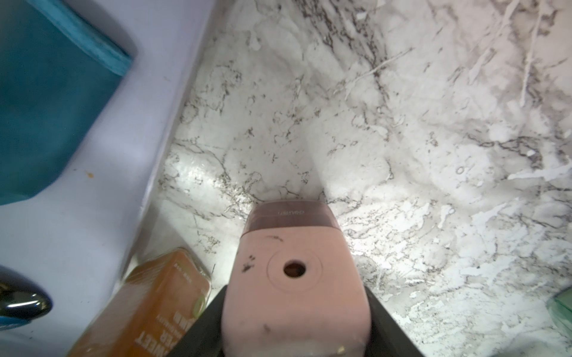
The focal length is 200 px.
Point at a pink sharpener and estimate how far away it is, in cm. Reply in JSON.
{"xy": [291, 244], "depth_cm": 8.3}
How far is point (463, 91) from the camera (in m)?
0.114
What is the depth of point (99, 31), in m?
0.089
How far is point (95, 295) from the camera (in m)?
0.151
